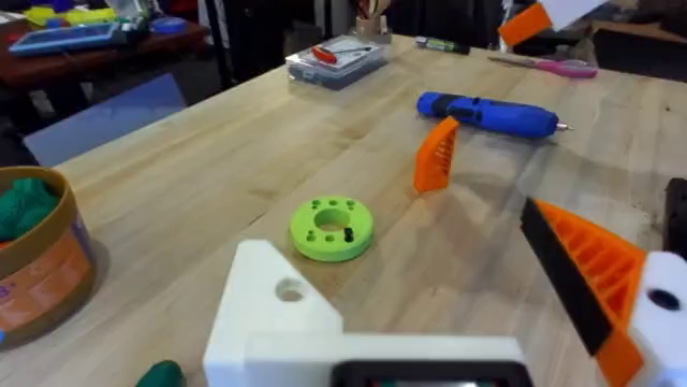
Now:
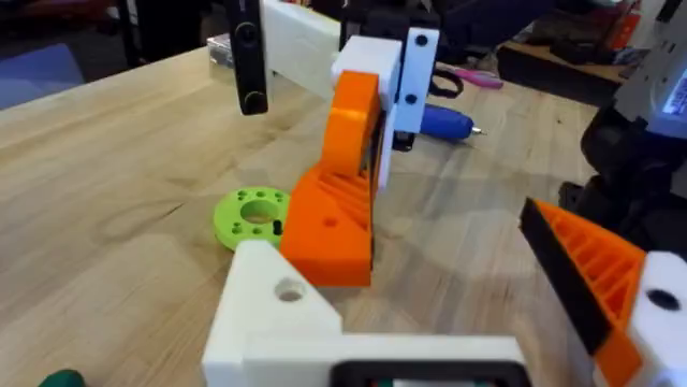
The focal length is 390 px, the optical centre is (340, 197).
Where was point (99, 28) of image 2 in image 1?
[197, 55]
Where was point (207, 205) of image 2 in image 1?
[285, 214]
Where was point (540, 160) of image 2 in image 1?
[642, 155]
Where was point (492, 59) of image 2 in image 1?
[587, 45]
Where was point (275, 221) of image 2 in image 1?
[346, 229]
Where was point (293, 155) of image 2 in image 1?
[365, 163]
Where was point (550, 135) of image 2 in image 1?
[655, 126]
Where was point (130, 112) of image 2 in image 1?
[220, 131]
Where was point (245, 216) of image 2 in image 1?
[318, 224]
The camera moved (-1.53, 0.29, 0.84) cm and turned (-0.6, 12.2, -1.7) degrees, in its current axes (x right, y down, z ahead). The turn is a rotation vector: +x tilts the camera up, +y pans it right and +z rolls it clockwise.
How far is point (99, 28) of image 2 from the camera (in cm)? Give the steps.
In image 1: (197, 55)
Lens distortion: small
With the camera's turn undone = (197, 55) rotated by (0.6, -12.2, 1.7) degrees = (97, 28)
Parallax in x = 97 - 99 = -2 px, too small to triangulate
Depth by eye ≈ 326.7 cm
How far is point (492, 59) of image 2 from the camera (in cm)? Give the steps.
In image 1: (587, 45)
Lens distortion: small
With the camera's turn undone = (587, 45) rotated by (0.6, -12.2, 1.7) degrees = (488, 61)
Parallax in x = 488 - 492 = -4 px, too small to triangulate
Depth by eye ≈ 145.5 cm
